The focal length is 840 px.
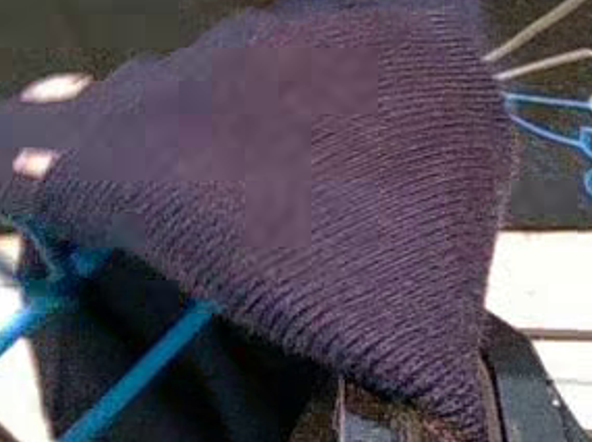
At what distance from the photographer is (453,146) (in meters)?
0.102

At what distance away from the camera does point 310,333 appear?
80 millimetres

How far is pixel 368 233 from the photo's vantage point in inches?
3.41

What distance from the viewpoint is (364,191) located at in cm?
9.1

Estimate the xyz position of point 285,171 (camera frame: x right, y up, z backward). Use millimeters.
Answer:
(-1, 5, -92)

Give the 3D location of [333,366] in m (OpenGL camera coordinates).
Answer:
(0.004, -0.014, -0.082)

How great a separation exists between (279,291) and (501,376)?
0.023 meters

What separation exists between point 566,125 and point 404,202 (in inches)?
42.88

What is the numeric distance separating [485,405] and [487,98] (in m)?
0.051

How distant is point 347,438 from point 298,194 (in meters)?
0.026

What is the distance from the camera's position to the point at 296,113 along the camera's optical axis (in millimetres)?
98

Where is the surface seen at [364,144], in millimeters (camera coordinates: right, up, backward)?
(8, 9, -95)

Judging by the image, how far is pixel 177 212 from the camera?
0.091 metres

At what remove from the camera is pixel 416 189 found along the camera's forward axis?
0.308 ft

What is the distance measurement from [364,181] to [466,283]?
15mm

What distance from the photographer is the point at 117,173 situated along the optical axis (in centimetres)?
10.0

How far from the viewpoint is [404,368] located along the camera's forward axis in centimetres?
8.0

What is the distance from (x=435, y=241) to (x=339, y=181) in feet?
0.040
